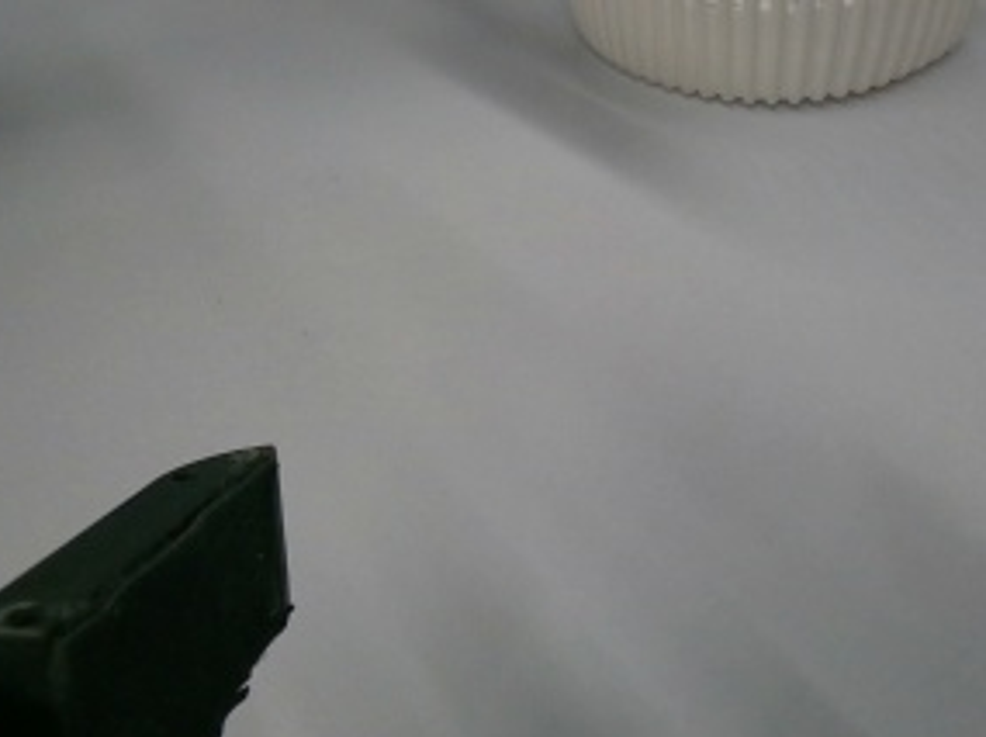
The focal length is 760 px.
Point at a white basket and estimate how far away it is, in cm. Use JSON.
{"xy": [742, 50], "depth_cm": 22.6}
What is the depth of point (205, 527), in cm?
7.3
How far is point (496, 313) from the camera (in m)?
0.198
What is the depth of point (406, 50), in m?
0.308
